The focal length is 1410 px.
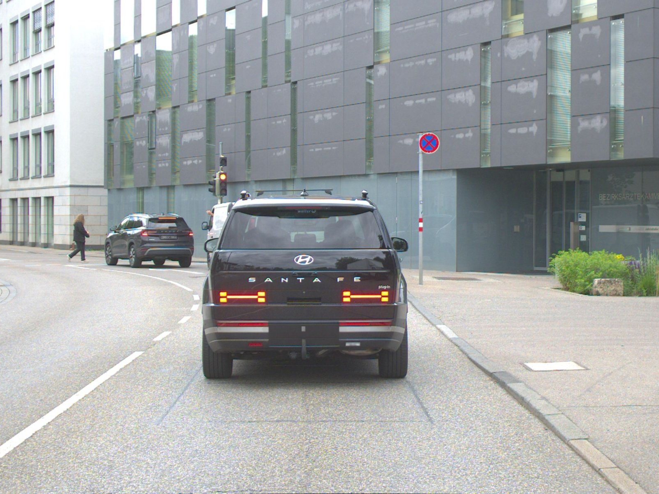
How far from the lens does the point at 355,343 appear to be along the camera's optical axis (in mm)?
11927

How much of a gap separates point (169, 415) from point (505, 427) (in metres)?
2.56

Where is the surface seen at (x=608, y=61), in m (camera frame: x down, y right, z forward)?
(-4.19, 6.35, 32.03)

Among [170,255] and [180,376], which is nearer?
[180,376]

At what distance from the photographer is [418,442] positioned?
31.5 ft

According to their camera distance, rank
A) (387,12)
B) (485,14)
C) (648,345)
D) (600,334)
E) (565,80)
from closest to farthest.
1. (648,345)
2. (600,334)
3. (565,80)
4. (485,14)
5. (387,12)

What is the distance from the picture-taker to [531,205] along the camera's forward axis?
127 feet

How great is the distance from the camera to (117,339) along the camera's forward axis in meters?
17.8

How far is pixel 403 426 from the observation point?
10255 millimetres

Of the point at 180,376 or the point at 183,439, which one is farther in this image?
the point at 180,376

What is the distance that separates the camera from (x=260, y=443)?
31.1 ft

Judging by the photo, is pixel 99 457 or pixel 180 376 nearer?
pixel 99 457

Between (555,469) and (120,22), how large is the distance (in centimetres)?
6685

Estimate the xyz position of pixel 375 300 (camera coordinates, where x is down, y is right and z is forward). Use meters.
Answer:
(0.45, 0.39, 12.00)

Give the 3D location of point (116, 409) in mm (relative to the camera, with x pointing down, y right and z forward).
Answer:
(1289, -1698, 11260)

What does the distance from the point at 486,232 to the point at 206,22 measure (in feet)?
72.9

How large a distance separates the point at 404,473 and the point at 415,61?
107 feet

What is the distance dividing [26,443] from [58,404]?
1.87 meters

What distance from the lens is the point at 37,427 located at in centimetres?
1024

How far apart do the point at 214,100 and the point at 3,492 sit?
157 feet

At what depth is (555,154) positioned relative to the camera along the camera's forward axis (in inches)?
1341

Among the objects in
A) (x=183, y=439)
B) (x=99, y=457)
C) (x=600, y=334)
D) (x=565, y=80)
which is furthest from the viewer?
(x=565, y=80)

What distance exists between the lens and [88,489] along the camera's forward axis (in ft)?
26.0
